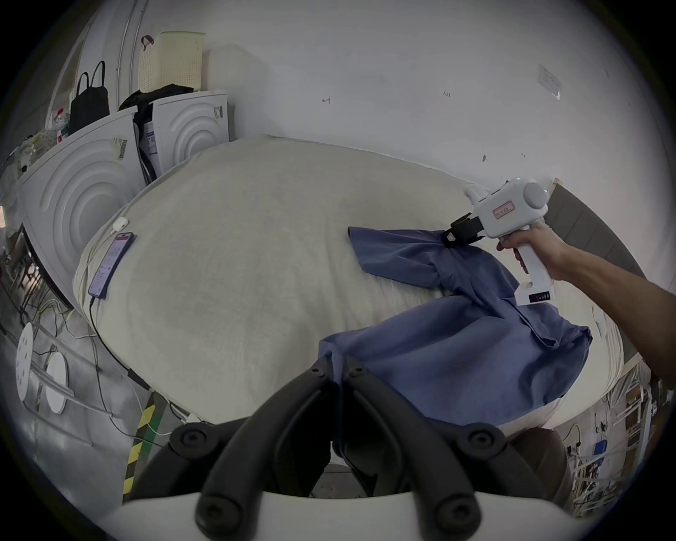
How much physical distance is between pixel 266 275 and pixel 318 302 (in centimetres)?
8.7

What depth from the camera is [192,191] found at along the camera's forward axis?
42.6 cm

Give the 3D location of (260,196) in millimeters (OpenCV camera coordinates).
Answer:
(-183, -175, 425)

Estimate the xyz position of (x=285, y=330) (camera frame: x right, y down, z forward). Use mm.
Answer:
(-63, 70, 226)

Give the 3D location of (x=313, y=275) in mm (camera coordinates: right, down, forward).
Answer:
(-36, 6, 286)

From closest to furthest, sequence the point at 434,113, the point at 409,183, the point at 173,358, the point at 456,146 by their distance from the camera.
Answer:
the point at 173,358 < the point at 409,183 < the point at 434,113 < the point at 456,146

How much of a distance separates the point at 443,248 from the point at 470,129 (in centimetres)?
103.7

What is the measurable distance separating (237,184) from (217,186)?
0.060m

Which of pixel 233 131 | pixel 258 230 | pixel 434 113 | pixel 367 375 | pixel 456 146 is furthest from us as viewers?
pixel 233 131

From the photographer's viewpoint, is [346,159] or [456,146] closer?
[346,159]

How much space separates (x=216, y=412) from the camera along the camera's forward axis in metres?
0.149

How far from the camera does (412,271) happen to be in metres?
0.299

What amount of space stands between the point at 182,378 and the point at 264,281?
171 millimetres

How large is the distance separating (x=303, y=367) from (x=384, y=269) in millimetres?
183

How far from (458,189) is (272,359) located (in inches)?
35.50

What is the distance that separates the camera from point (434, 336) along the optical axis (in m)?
0.227

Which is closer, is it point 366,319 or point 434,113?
point 366,319

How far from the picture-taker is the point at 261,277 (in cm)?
27.2

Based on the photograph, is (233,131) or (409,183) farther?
(233,131)

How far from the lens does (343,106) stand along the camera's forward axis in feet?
2.863

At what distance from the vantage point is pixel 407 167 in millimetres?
788

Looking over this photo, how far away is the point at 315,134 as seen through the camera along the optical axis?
3.326 feet

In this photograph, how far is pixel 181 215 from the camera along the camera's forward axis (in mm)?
353
